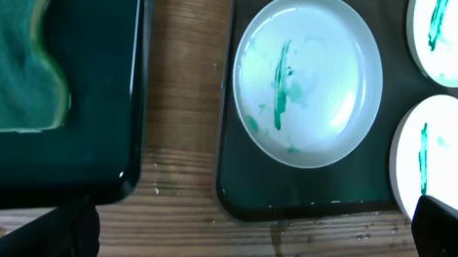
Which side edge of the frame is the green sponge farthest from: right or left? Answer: right
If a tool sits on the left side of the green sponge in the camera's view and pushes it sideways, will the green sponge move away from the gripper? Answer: no
